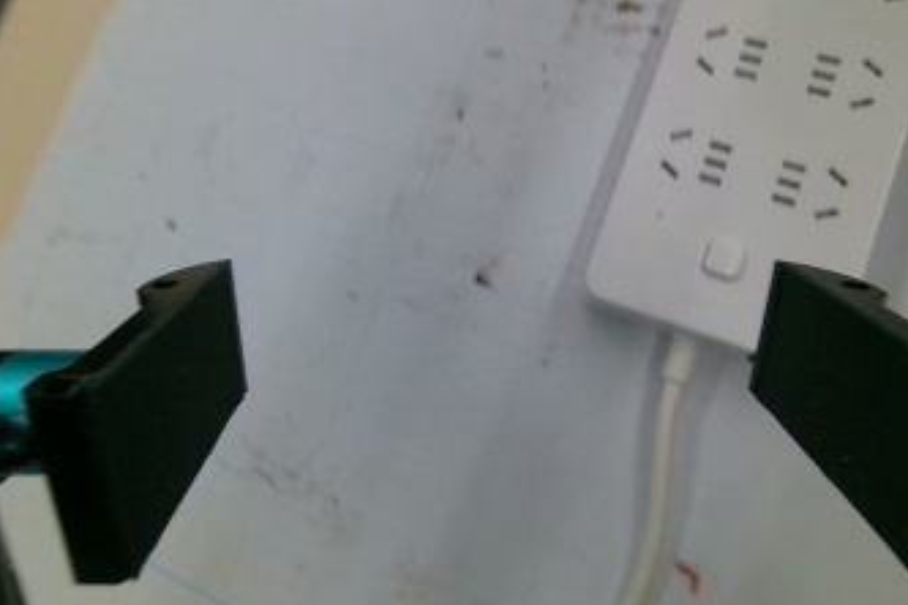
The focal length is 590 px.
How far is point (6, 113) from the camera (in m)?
0.335
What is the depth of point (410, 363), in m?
0.252
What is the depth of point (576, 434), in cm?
23.4
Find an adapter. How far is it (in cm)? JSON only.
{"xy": [756, 181], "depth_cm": 20.8}
